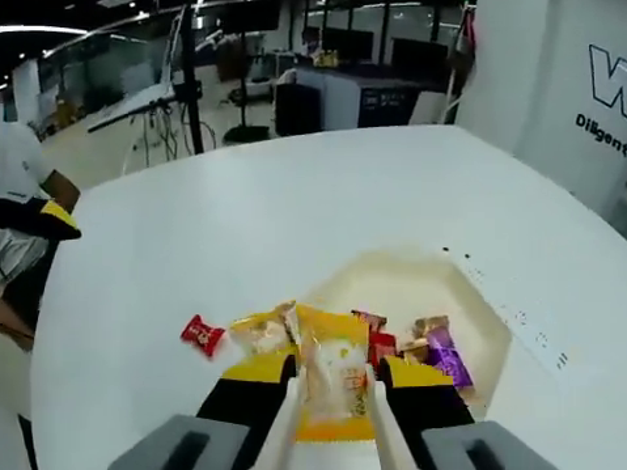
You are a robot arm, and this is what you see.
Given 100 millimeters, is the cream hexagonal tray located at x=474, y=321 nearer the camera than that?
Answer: no
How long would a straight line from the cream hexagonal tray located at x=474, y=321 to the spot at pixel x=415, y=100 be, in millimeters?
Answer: I'd say 2324 millimeters.
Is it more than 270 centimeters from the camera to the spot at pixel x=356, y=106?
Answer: no
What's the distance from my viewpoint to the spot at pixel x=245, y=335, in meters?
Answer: Maybe 0.260 meters.
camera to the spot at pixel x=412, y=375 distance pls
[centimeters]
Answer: Its depth is about 8.4 centimeters.
